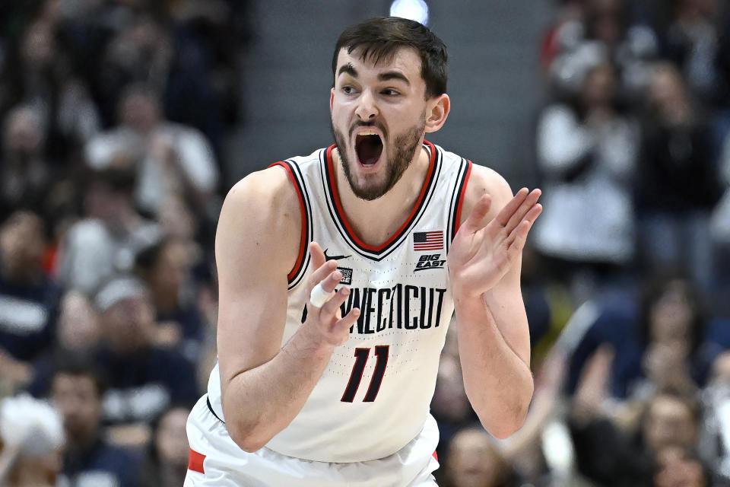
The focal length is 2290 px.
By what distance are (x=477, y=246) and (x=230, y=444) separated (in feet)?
4.90

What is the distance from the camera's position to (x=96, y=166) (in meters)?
19.9

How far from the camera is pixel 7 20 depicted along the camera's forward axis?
80.5ft

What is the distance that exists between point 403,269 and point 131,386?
803 centimetres

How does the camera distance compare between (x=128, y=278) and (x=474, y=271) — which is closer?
(x=474, y=271)

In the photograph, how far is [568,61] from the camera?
20.9m

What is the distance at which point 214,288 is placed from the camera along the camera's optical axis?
19.7 metres

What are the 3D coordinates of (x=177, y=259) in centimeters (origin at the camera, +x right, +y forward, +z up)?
(-149, 1822, -13)

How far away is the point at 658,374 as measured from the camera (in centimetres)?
1585

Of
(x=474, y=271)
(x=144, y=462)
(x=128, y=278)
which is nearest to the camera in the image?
(x=474, y=271)

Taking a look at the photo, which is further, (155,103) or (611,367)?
(155,103)

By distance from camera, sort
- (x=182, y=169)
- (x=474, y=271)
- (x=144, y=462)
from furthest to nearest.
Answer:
1. (x=182, y=169)
2. (x=144, y=462)
3. (x=474, y=271)

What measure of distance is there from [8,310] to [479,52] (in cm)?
878

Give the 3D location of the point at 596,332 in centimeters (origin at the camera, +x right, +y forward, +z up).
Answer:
(175, 1727, -67)

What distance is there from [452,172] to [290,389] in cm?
158

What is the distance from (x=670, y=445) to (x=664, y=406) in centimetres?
36

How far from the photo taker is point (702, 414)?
49.6ft

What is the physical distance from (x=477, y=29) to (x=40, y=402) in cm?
1137

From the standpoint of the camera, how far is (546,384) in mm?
16969

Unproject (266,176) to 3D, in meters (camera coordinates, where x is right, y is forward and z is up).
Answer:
(-0.37, 8.54, 0.25)

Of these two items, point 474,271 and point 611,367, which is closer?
point 474,271

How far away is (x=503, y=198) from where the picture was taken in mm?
8867

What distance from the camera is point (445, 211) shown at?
8.79 metres
